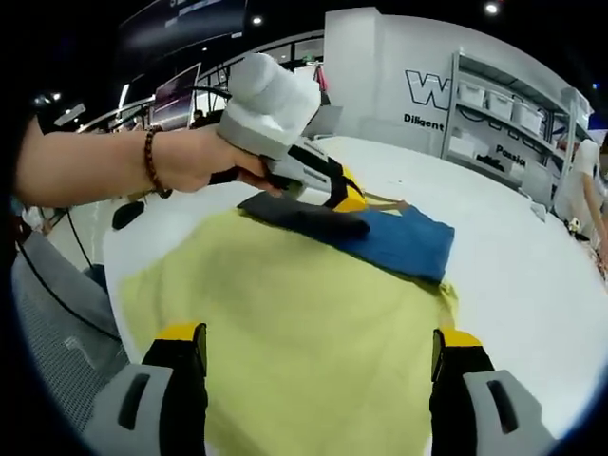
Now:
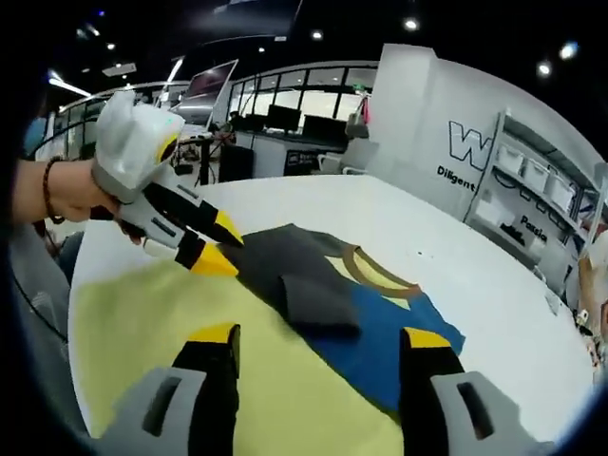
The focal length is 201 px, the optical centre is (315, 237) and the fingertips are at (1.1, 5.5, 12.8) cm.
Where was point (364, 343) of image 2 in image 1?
[374, 239]
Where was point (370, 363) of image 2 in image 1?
[384, 250]
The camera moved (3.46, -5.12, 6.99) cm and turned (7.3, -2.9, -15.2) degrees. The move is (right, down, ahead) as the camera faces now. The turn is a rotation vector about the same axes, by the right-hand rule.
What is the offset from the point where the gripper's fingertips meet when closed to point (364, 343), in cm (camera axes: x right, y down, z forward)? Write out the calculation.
Match in image 1: (374, 239)
Lens distortion: too large to triangulate
Estimated depth ~ 17.9 cm
Right of the camera ~ 5.0 cm
Down from the camera ~ 10.7 cm
Offset = (right, down, depth) - fingertips = (5.0, 10.7, 17.9) - (1.1, 5.5, 12.8) = (3.9, 5.2, 5.1) cm
Between the fingers? no
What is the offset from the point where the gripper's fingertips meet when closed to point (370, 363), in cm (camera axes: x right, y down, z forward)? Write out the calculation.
Match in image 1: (384, 250)
Lens distortion: too large to triangulate
Estimated depth ~ 15.9 cm
Right of the camera ~ 5.2 cm
Down from the camera ~ 12.0 cm
Offset = (right, down, depth) - fingertips = (5.2, 12.0, 15.9) - (1.1, 5.5, 12.8) = (4.1, 6.5, 3.1) cm
Between the fingers? no
